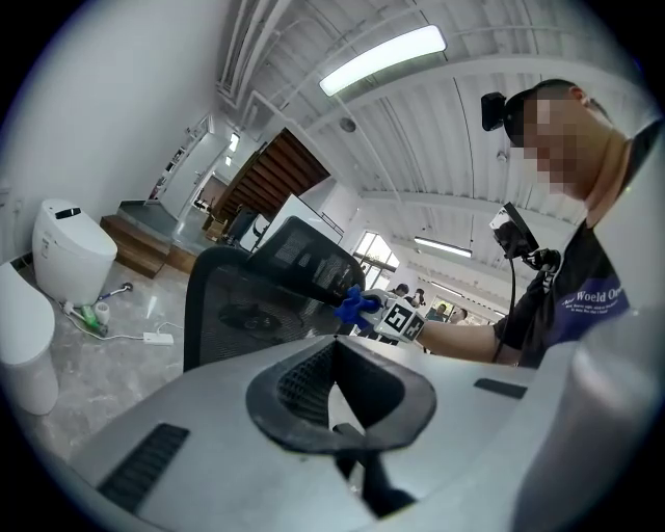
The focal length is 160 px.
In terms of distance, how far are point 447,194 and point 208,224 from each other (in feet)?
15.523

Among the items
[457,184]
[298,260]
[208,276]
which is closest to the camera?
[208,276]

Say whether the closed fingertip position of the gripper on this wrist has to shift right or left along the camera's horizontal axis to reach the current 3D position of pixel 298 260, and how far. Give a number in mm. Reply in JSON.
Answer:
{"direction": "left", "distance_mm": 106}

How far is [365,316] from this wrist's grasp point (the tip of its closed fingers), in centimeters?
32.9

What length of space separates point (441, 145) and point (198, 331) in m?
2.402

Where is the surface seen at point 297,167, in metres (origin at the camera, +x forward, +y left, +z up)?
(2.973, 0.788, 1.958)

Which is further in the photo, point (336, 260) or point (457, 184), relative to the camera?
point (457, 184)

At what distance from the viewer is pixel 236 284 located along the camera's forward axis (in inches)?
13.22

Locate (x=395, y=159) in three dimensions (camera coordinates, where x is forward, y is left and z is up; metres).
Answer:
(1.994, -0.873, 1.491)

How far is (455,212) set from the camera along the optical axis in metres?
2.167

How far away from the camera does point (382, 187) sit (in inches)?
109.83

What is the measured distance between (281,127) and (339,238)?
7.262ft

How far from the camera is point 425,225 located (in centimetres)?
309.4

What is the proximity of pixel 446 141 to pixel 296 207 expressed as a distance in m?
2.057

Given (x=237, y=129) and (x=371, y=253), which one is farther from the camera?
(x=371, y=253)

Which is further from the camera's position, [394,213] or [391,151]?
[394,213]

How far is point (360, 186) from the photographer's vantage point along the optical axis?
3052 millimetres

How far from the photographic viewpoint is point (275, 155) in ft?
8.746

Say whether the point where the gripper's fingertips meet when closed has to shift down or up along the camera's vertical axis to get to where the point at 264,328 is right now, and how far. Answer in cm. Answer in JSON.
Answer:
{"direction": "down", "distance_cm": 12.7}

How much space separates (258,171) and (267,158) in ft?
1.337

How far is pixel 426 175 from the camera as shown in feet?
6.309

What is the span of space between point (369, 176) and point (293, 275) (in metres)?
2.889

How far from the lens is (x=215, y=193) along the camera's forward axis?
236.63 inches

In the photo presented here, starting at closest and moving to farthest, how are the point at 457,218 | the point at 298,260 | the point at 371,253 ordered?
the point at 298,260
the point at 457,218
the point at 371,253

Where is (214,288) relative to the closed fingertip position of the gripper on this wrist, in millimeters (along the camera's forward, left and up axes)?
(191, 278, -7)

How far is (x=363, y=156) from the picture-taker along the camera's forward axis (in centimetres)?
228.9

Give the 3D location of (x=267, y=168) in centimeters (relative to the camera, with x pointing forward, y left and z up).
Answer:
(295.0, 145.3, 198.5)
